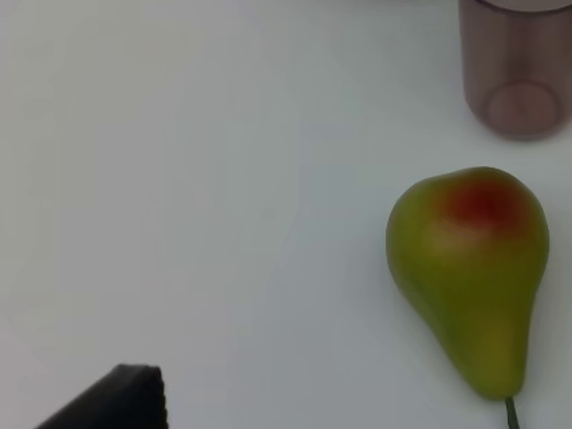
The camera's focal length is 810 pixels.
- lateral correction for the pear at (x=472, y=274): Right.
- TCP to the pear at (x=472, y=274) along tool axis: 19 cm.
